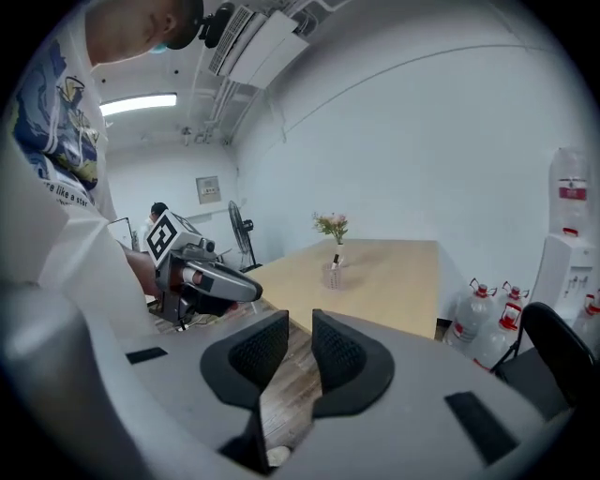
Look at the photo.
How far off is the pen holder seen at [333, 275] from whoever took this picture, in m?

0.56 m

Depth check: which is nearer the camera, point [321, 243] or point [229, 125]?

Point [321, 243]

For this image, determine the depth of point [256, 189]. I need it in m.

2.40 m

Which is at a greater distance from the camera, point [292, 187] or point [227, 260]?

Point [227, 260]

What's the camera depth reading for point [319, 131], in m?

1.24 m

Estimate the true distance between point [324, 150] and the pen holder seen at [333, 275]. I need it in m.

1.26 m

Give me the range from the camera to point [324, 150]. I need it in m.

1.27 m

